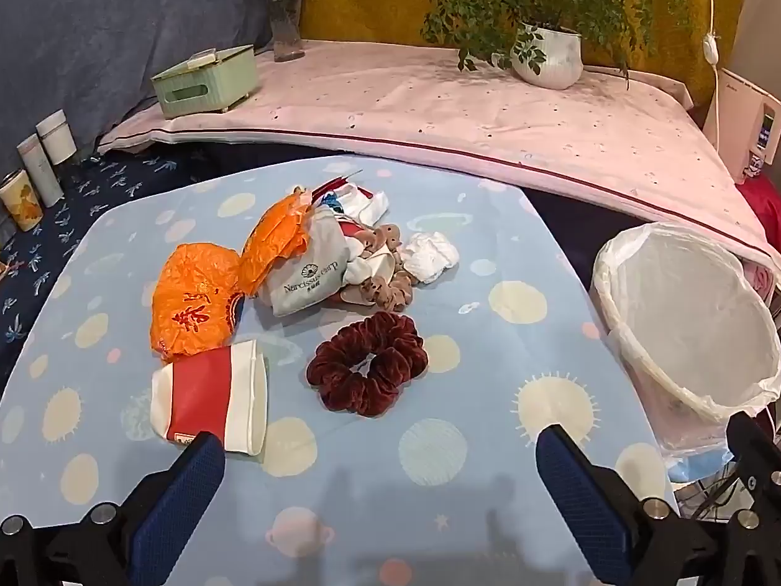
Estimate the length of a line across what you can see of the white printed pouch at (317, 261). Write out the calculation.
Physical size ≈ 8.6 cm
Edge pixels: (280, 317), (340, 228)
Size in pixels = √((340 − 280)² + (317 − 228)²) = 107 px
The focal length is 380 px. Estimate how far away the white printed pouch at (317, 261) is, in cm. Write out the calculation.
Distance from the camera = focal length × physical size / size in pixels = 380 × 8.6 / 107 = 30.5 cm
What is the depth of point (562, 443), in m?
0.091
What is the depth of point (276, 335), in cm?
31.9
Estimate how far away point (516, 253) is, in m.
0.363
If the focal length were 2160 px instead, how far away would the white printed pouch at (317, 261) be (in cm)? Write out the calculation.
Distance from the camera = focal length × physical size / size in pixels = 2160 × 8.6 / 107 = 173.6 cm
